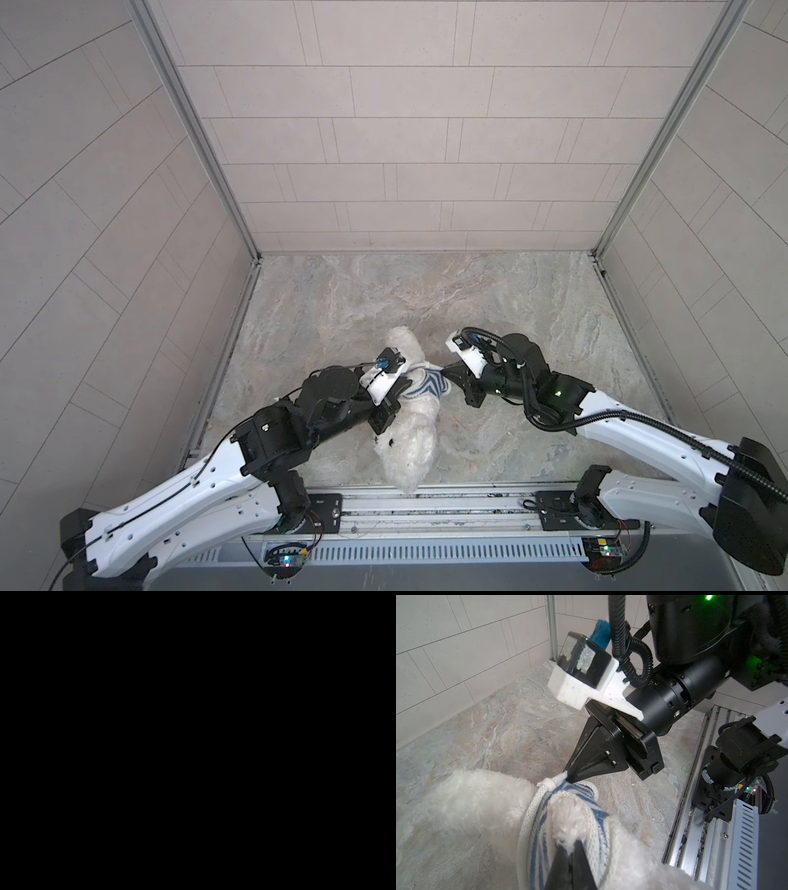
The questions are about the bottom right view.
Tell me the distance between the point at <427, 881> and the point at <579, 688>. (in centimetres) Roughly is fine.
41 cm.
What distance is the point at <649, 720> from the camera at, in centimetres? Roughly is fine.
18 cm.
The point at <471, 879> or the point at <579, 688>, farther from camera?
The point at <471, 879>.
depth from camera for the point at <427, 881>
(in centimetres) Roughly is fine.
24 cm.
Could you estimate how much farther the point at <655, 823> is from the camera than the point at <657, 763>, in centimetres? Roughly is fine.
19 cm.
